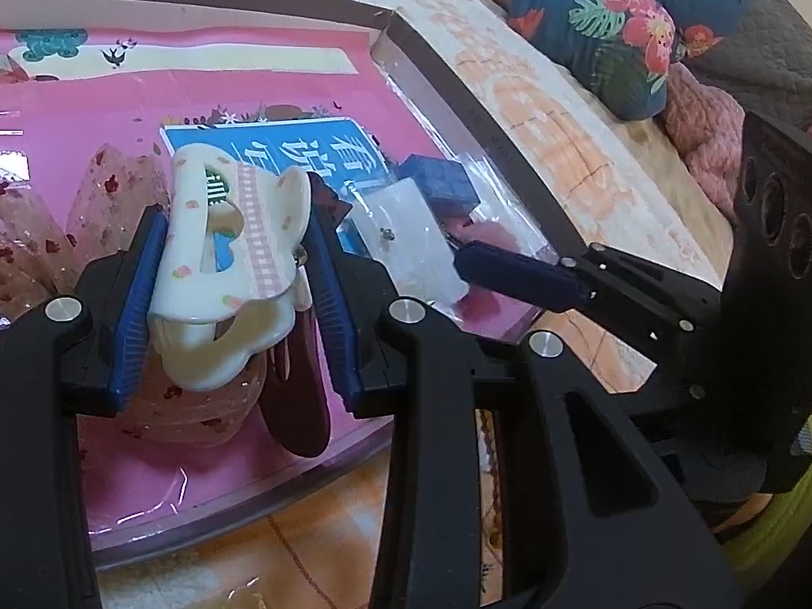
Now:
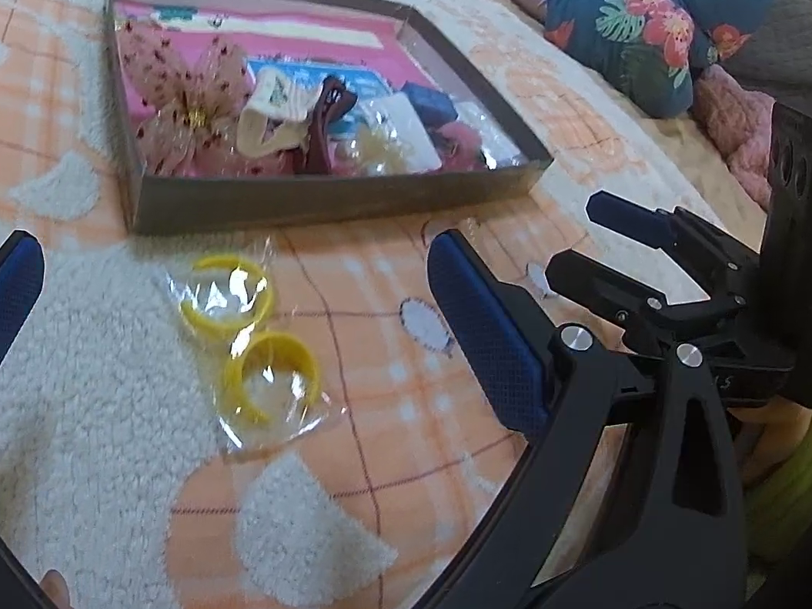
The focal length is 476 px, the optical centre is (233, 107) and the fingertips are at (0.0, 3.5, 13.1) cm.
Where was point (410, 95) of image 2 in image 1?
[421, 180]
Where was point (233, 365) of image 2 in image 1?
out of view
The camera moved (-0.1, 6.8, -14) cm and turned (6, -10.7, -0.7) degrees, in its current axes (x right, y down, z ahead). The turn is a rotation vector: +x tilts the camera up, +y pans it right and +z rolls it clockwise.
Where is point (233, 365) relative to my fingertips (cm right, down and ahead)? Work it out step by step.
In image 1: out of view, so can't triangulate
Depth ≈ 14.8 cm
Right of the camera ≈ 0.0 cm
Down from the camera ≈ 9.0 cm
Offset = (right, down, depth) − fingertips = (0.0, 9.0, 14.8) − (0.0, 3.5, 13.1) = (0.0, 5.5, 1.7) cm
Is that point where the fingertips would close? no
